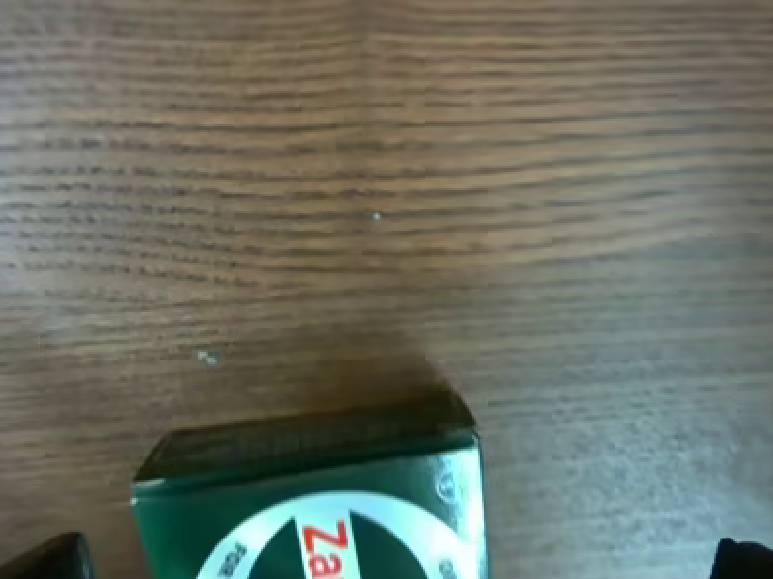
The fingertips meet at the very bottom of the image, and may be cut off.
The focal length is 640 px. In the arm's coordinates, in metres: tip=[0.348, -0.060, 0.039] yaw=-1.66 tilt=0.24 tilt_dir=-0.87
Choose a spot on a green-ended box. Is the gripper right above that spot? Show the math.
Green-ended box: pixel (313, 516)
Going straight down, the gripper lands at: (397, 494)
Error right in the image ≈ -0.016 m
Error up in the image ≈ -0.003 m
Image right, in the arm's axes = (cos(yaw), sin(yaw)) = (cos(-1.66), sin(-1.66)) = (-0.089, -0.996)
Image up, in the arm's axes = (-sin(yaw), cos(yaw)) = (0.996, -0.089)
Move = error right * image right + error up * image up = -0.016 * (-0.089, -0.996) + (-0.003) * (0.996, -0.089) = (-0.002, 0.016) m
New position = tip + move = (0.348, -0.060) + (-0.002, 0.016) = (0.346, -0.044) m
Distance to move = sqrt((-0.002)^2 + 0.016^2) = 0.016 m
Lined up (within 0.02 m)? 0.016 < 0.02, so yes
